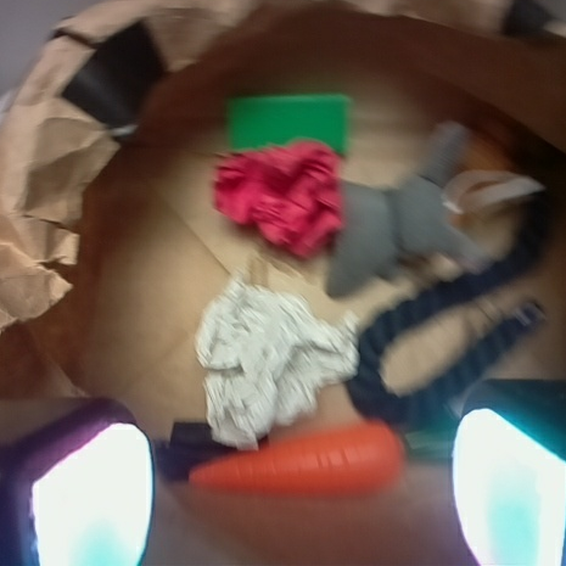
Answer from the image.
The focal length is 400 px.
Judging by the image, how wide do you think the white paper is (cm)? 6.2 cm
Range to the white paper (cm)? 17.8 cm
